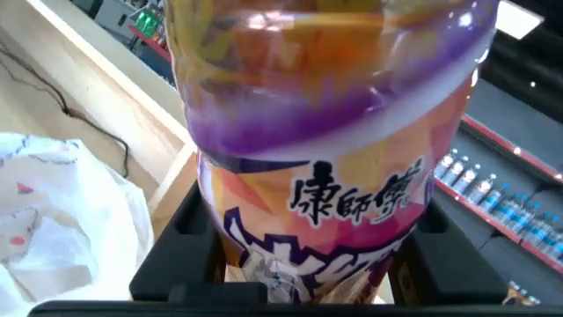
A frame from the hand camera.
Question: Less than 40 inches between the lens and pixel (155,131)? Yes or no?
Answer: yes

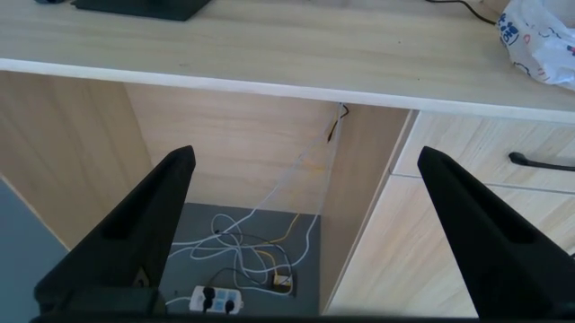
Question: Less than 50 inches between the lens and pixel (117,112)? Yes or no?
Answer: yes

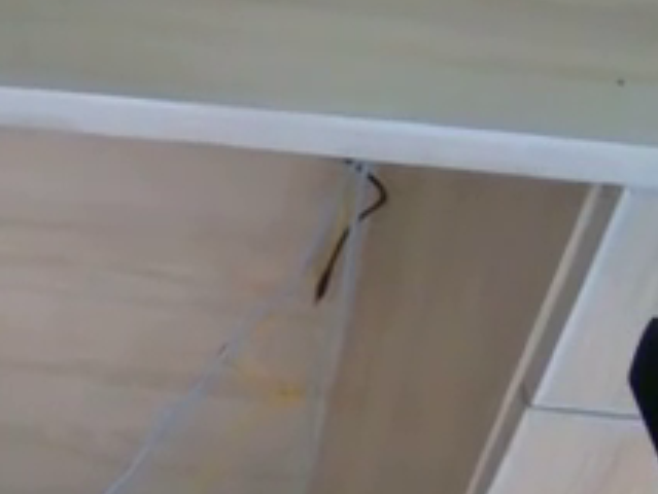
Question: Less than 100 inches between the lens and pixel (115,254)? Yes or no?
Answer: yes

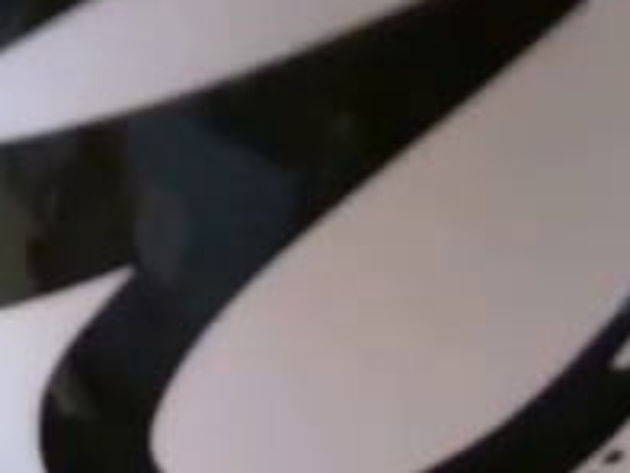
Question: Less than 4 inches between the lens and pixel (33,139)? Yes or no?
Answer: yes

